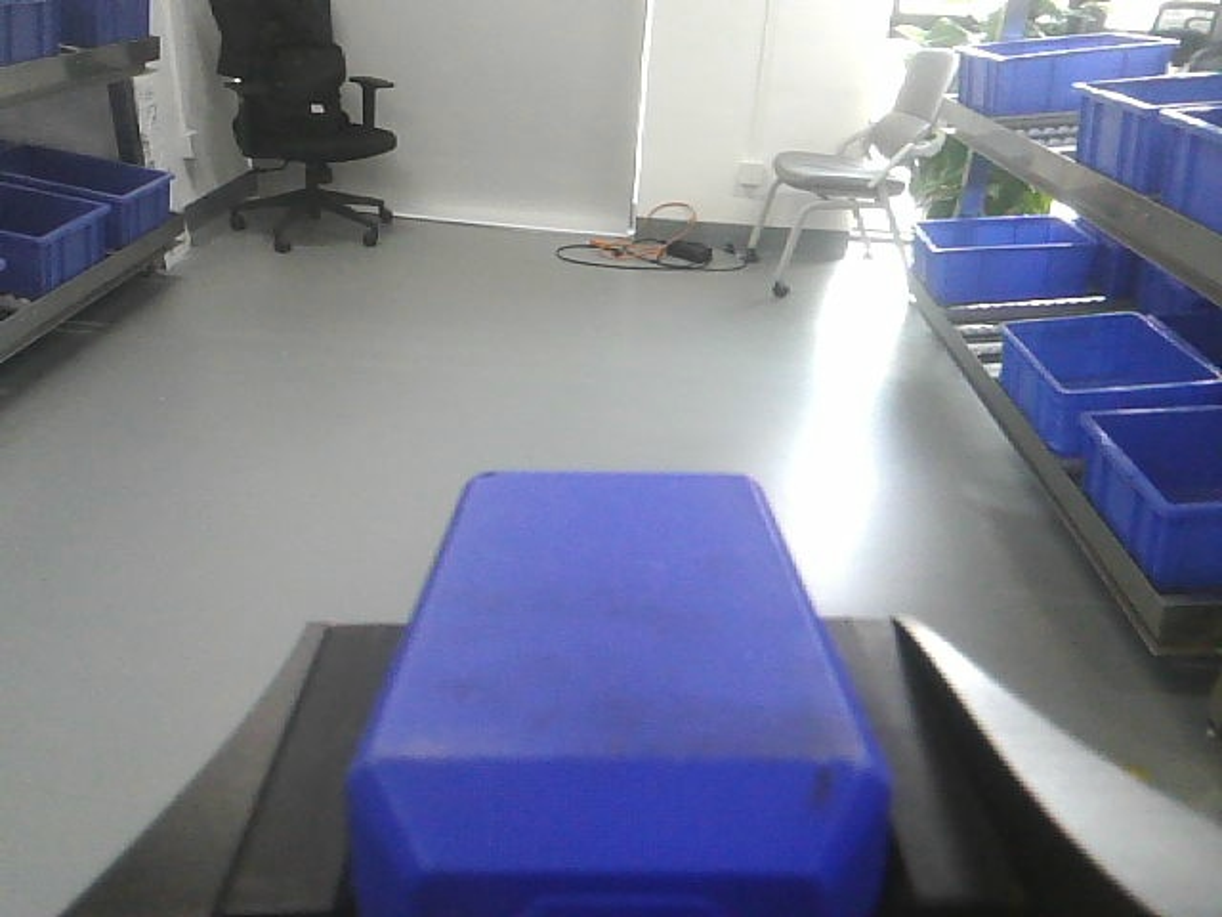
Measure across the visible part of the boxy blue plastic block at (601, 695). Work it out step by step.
Actual size ~ 3.9 cm
Opposite edges: (382, 695), (854, 695)
Size in the image = 854 - 382 = 472 px
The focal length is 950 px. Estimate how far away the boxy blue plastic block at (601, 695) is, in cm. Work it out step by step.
Distance = focal length * actual size / size in the image = 950 * 3.9 / 472 = 7.8 cm
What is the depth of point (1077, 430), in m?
1.885
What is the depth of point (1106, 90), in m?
1.928
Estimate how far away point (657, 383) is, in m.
2.784
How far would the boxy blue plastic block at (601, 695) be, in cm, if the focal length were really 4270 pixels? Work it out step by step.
Distance = focal length * actual size / size in the image = 4270 * 3.9 / 472 = 35.3 cm
